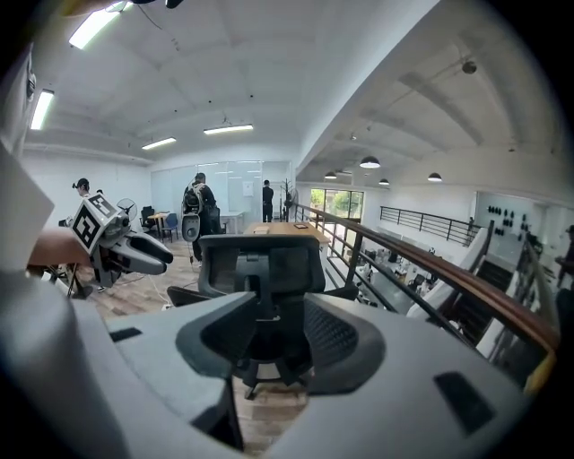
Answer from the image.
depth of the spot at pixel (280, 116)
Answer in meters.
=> The camera sees the spot at pixel (280, 116) at a depth of 2.989 m.
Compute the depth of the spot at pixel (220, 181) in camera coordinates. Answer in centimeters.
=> From the viewpoint of this photo, the spot at pixel (220, 181) is 378.7 cm away.
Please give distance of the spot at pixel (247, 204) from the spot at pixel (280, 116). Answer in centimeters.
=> A straight line from the spot at pixel (247, 204) to the spot at pixel (280, 116) would be 266.2 cm long.
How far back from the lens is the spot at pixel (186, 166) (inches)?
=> The spot at pixel (186, 166) lies at roughly 140.4 in from the camera.
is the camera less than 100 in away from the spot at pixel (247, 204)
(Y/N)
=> N.
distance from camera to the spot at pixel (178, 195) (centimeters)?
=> The spot at pixel (178, 195) is at a depth of 375.7 cm.
